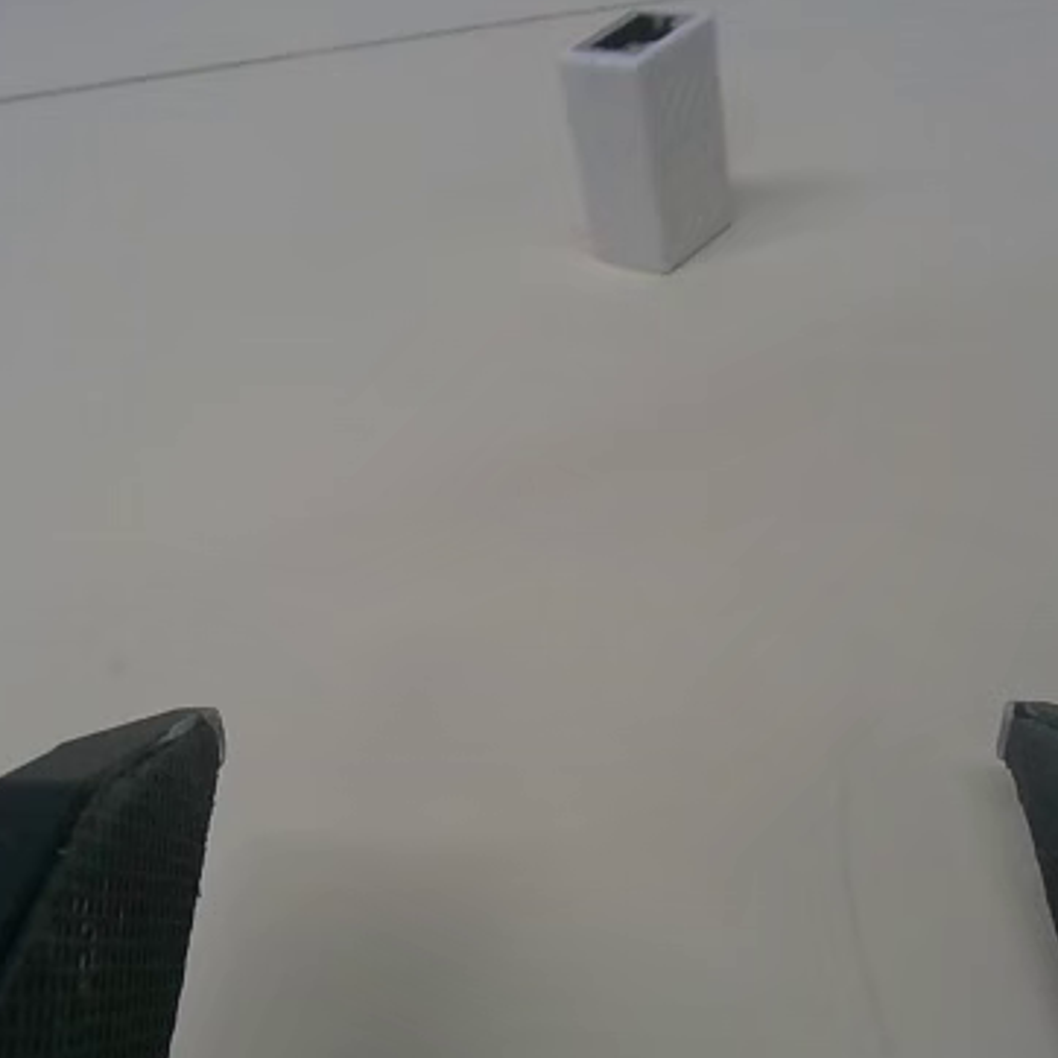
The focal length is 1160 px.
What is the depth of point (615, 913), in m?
0.114
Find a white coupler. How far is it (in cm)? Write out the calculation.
Pixel: (650, 138)
Opposite edges: (634, 13), (659, 272)
Span in pixels = √((659 - 634)² + (272 - 13)²) = 260 px
Physical span ≈ 4.6 cm
Depth = focal length × physical span / span in pixels = 1160 × 4.6 / 260 = 20.5 cm
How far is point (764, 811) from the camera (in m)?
0.120
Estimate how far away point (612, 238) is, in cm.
20.7
